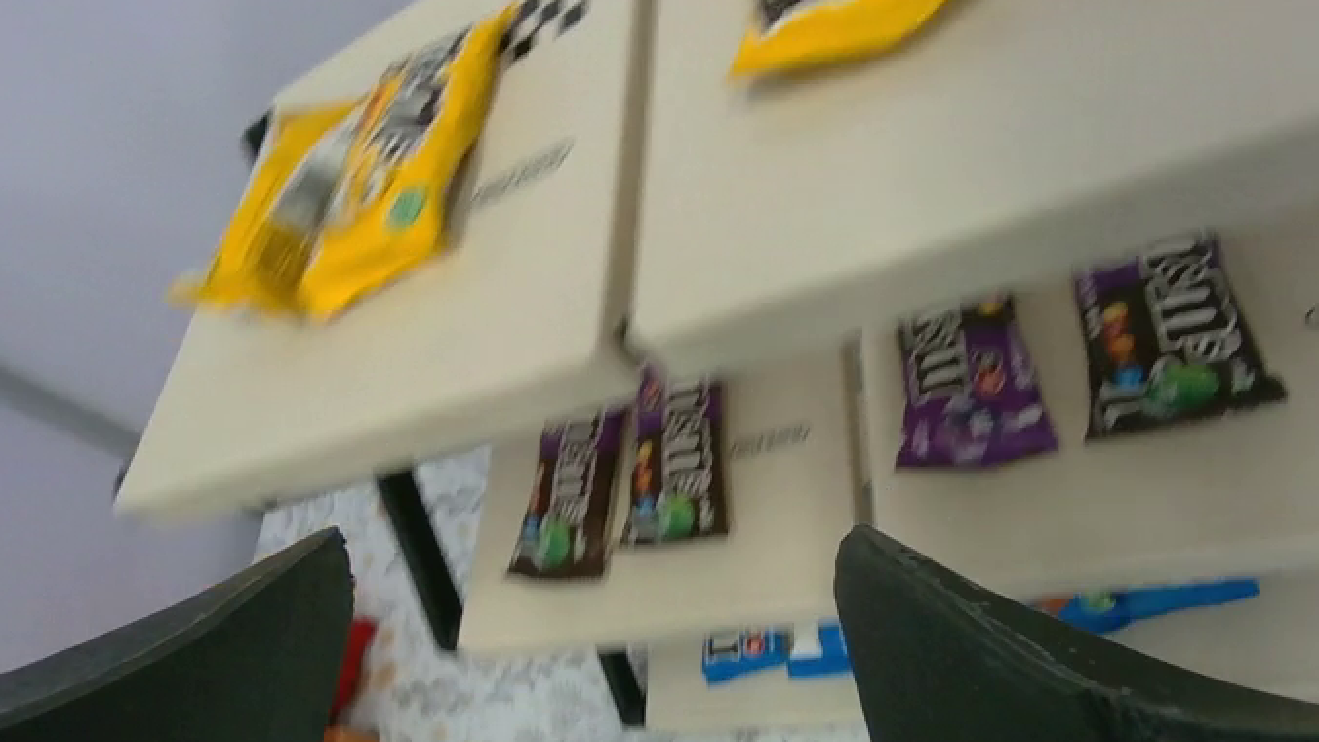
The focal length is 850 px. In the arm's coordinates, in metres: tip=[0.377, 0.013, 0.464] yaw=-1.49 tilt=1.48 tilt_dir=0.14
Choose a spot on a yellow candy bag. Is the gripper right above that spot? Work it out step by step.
Yellow candy bag: pixel (426, 106)
Where the gripper would land: (669, 591)
Offset right in the picture ≈ -0.078 m
Offset up in the picture ≈ 0.195 m
Picture right, in the arm's axes = (cos(yaw), sin(yaw)) = (cos(-1.49), sin(-1.49)) = (0.081, -0.997)
Picture up, in the arm's axes = (-sin(yaw), cos(yaw)) = (0.997, 0.081)
Move = offset right * picture right + offset up * picture up = -0.078 * (0.081, -0.997) + 0.195 * (0.997, 0.081) = (0.188, 0.094) m
Target = tip + move = (0.377, 0.013) + (0.188, 0.094) = (0.565, 0.107) m
Length of the move = sqrt(0.188^2 + 0.094^2) = 0.210 m
Lined up (within 0.02 m)? 0.210 >= 0.02, so no
